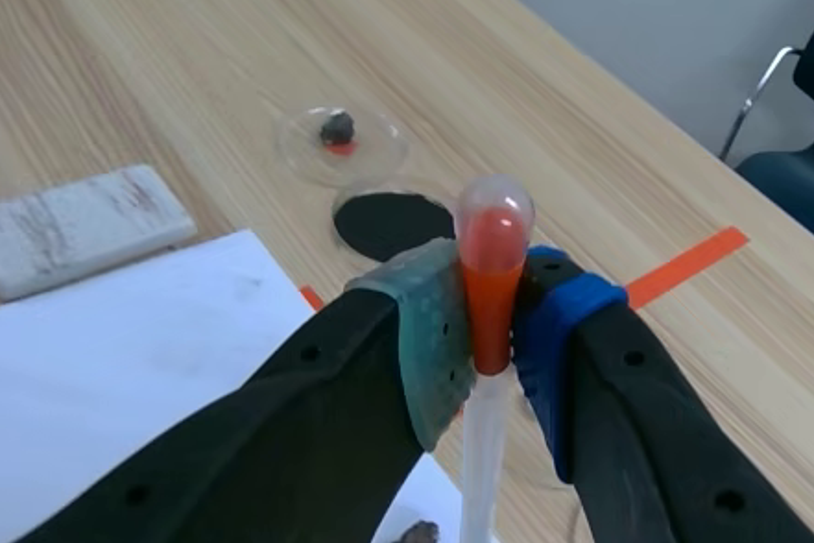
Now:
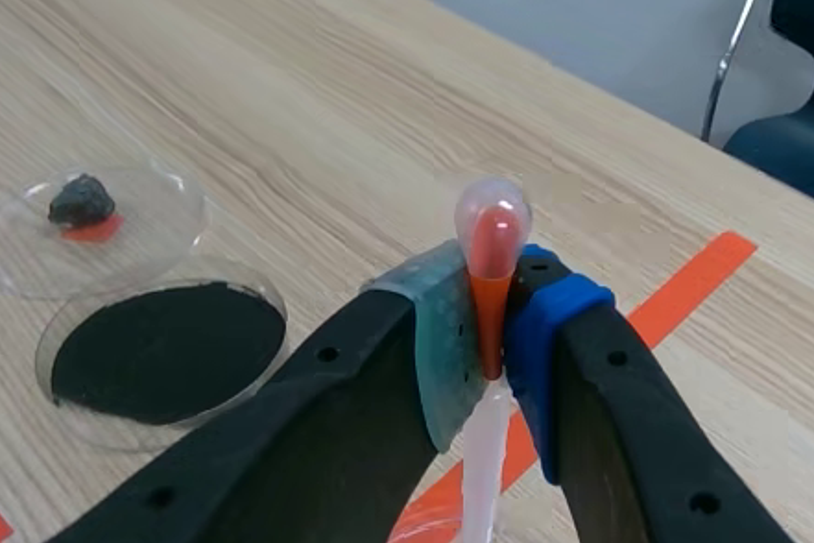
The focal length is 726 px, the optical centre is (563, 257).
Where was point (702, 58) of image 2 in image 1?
[731, 93]
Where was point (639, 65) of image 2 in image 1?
[679, 88]
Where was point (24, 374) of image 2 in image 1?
[316, 225]
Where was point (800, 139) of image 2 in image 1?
[799, 174]
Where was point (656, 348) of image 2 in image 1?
[676, 285]
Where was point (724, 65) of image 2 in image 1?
[749, 103]
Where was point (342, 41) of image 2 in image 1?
[486, 44]
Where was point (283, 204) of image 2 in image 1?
[454, 153]
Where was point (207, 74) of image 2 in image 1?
[397, 53]
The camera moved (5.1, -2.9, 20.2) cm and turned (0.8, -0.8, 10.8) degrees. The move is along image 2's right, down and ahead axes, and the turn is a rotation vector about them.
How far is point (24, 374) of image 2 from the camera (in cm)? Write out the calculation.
In image 1: (316, 225)
Lens distortion: too large to triangulate
Estimated depth ≈ 27.4 cm
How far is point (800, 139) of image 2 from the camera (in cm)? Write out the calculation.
In image 1: (799, 174)
Lens distortion: small
With the camera's turn undone = (799, 174) rotated by (-0.8, 0.8, -10.8) degrees = (791, 140)
Disparity in x = 791 − 800 = -9 px, too small to triangulate
Estimated depth ≈ 102.8 cm
